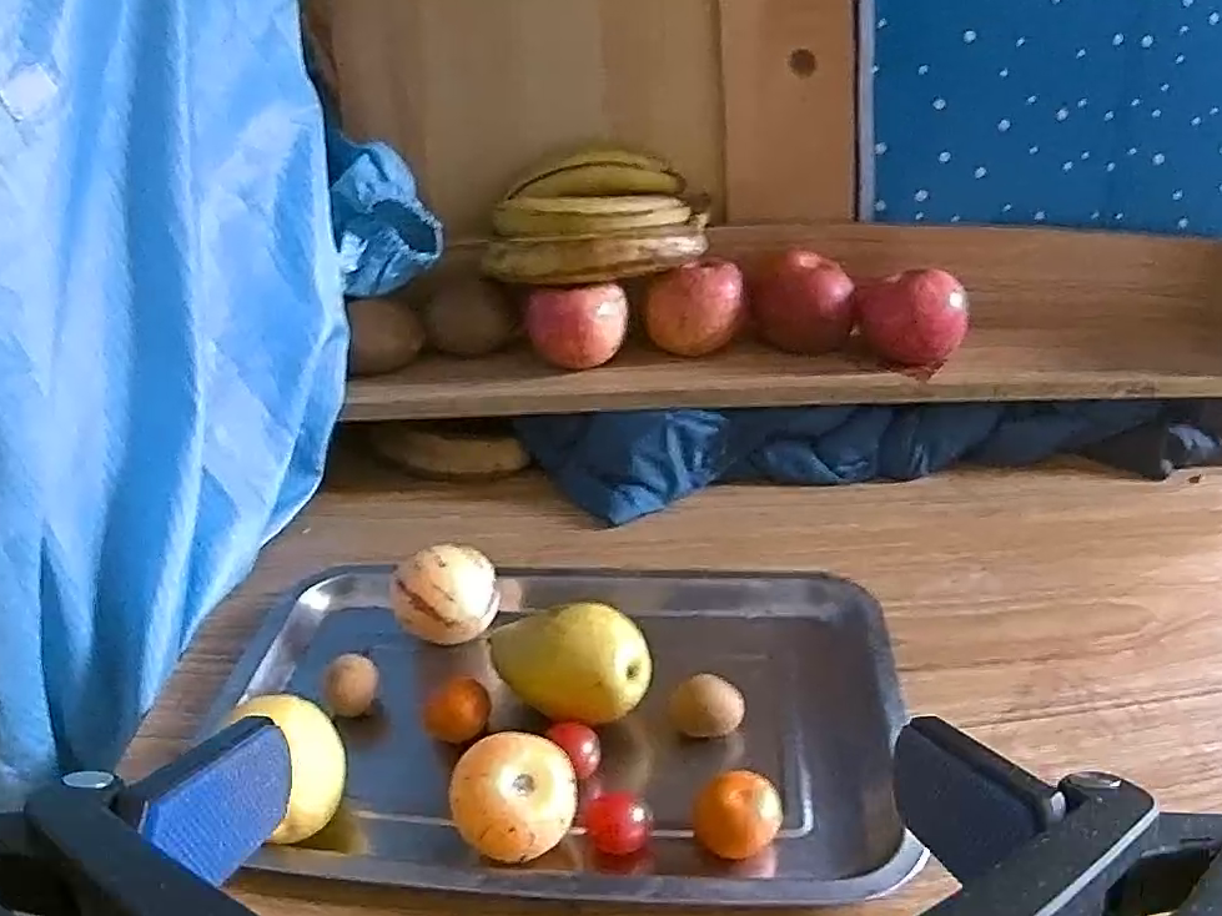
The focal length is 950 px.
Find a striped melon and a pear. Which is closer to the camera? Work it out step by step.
Striped melon: pixel (444, 593), depth ≈ 42.4 cm
Pear: pixel (576, 662), depth ≈ 37.1 cm
Depths: 37.1 < 42.4
Closer: pear
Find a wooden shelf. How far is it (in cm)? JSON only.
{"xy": [1081, 372], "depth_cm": 53.2}
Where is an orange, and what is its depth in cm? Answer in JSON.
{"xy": [737, 819], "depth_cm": 32.3}
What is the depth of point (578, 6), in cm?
53.5
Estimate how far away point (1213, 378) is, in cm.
51.5
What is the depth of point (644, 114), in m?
0.571
